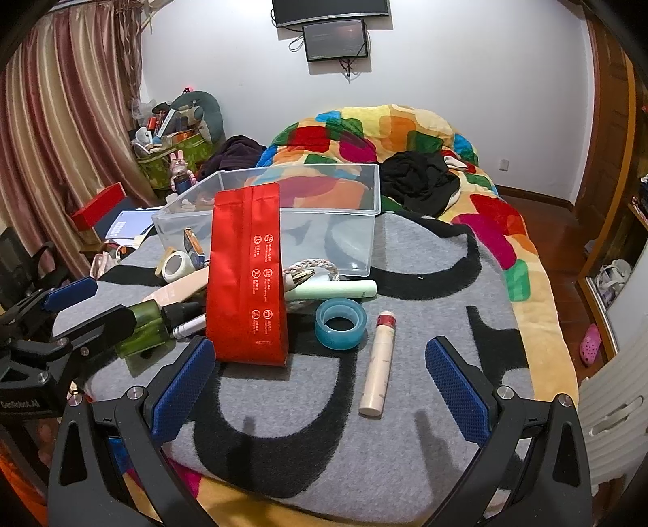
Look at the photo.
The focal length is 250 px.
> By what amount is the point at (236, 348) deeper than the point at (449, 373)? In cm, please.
7.1
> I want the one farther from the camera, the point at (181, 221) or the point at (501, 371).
point at (181, 221)
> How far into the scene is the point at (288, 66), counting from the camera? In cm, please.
128.9
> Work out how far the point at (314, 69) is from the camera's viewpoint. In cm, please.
129.0
